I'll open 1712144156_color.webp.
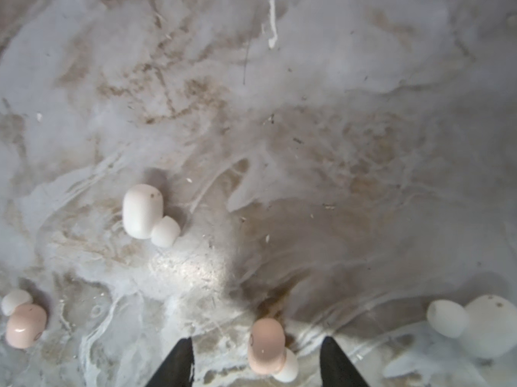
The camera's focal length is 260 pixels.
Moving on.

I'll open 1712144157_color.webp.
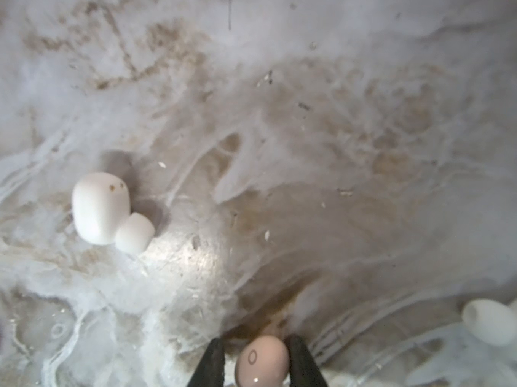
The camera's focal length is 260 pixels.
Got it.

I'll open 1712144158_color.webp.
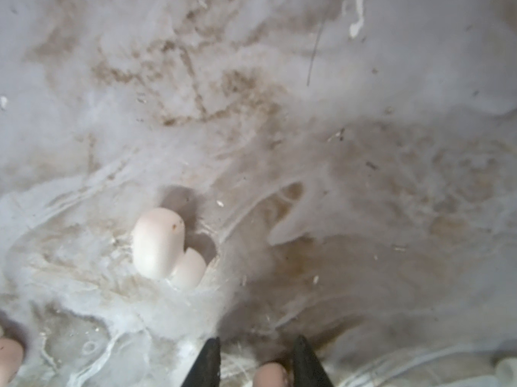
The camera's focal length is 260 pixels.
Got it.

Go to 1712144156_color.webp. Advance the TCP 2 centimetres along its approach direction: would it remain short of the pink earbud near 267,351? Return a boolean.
False

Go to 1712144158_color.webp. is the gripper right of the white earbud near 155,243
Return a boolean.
True

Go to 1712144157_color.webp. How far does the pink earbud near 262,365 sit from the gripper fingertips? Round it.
1 centimetre.

